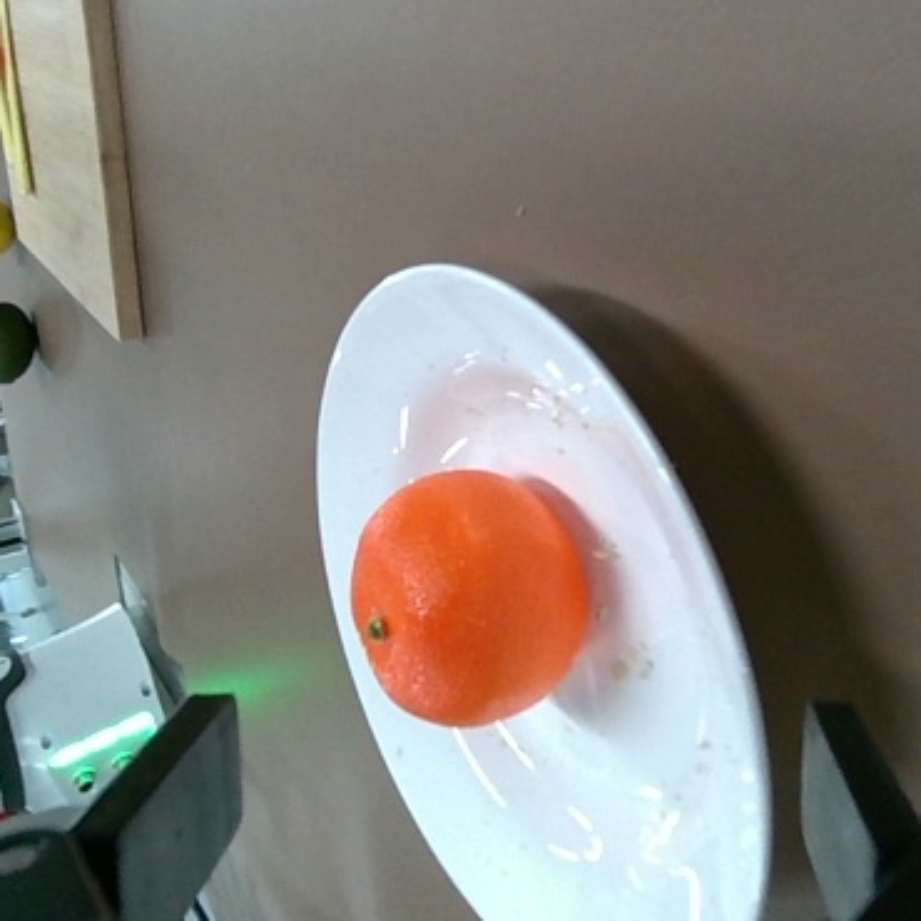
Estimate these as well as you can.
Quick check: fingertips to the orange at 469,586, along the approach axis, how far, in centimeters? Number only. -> 9.5
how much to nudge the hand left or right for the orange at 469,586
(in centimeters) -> 2.2 to the left
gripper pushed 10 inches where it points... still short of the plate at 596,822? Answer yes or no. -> No
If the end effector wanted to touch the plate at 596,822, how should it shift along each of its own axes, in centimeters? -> 1.3 to the right / 9.7 down / 12.6 forward
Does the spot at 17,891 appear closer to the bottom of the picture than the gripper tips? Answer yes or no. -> Yes
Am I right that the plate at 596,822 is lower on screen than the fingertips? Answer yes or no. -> Yes
